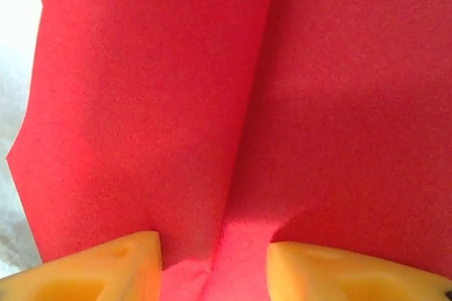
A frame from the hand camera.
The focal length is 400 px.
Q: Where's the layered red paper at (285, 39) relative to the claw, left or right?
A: right
